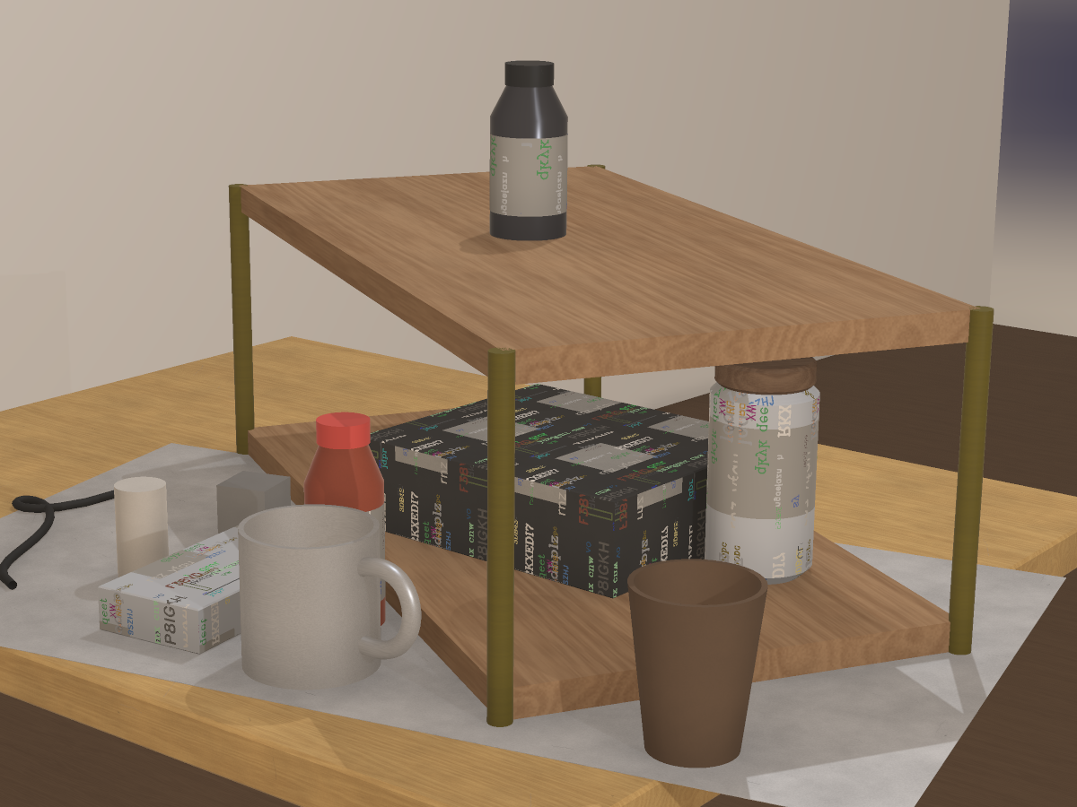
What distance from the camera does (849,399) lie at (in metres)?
5.149

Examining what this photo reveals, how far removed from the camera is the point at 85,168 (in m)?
3.710

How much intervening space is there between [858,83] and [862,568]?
431.9 cm

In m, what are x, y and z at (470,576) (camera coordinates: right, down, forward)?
(-0.039, 0.100, 1.238)

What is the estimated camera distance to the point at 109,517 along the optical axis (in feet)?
4.562

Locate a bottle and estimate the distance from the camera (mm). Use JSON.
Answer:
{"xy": [529, 156], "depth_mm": 1286}

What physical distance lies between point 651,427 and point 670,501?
0.112m

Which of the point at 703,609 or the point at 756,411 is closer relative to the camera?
the point at 703,609

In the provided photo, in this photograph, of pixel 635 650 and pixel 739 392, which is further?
pixel 739 392

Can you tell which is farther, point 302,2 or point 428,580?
point 302,2

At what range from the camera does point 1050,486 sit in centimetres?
448.6

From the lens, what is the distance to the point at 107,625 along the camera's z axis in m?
1.194

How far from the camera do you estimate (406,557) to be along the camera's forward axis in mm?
1268

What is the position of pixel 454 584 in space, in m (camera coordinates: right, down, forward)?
(-0.048, 0.104, 1.224)

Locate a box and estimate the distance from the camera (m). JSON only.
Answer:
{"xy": [570, 485], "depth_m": 1.215}

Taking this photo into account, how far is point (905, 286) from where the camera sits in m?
1.182

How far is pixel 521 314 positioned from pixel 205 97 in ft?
9.448

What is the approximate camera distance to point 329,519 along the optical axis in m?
1.168

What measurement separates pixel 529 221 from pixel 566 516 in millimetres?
195
